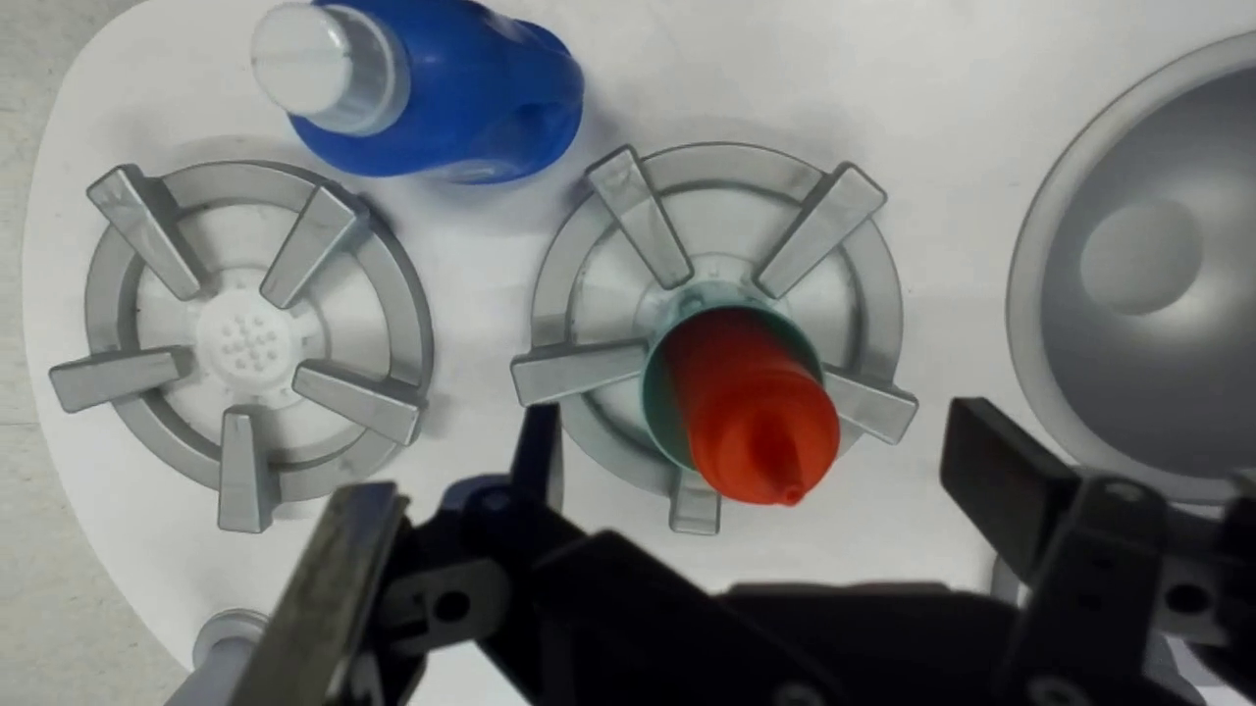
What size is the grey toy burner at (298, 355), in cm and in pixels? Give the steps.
True size ≈ 13.0 cm
Endpoints: (86, 311), (429, 383)
Size in the image = √((429 − 86)² + (383 − 311)²) = 350 px
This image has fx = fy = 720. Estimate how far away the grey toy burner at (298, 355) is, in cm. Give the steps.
Distance = focal length × true size / size in the image = 720 × 13.0 / 350 = 26.7 cm
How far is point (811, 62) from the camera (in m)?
0.245
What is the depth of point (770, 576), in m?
0.289
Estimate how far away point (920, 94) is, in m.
0.245
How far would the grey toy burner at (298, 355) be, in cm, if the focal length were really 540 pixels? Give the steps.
Distance = focal length × true size / size in the image = 540 × 13.0 / 350 = 20.1 cm
